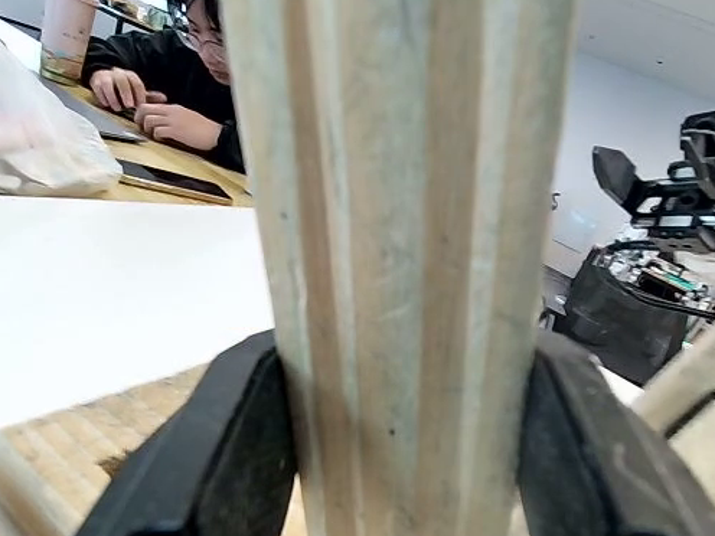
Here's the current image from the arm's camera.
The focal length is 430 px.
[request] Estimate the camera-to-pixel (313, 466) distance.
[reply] 3.2 inches
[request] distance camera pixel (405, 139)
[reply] 2.4 inches
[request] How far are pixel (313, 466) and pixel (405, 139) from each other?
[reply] 2.4 inches
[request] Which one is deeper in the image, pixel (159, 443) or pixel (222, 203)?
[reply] pixel (222, 203)
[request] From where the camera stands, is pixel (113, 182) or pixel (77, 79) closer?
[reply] pixel (113, 182)
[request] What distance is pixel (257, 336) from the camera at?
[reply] 3.2 inches
